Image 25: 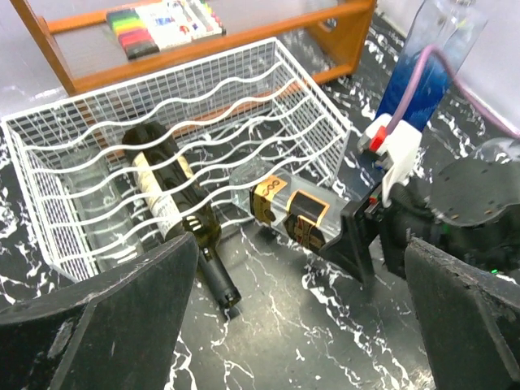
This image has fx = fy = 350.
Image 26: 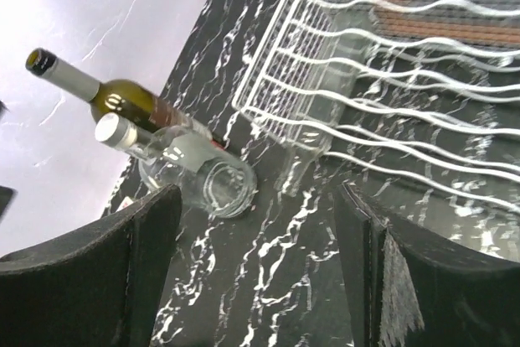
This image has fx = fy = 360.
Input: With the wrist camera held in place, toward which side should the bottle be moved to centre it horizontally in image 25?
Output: Right
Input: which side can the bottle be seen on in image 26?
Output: Left
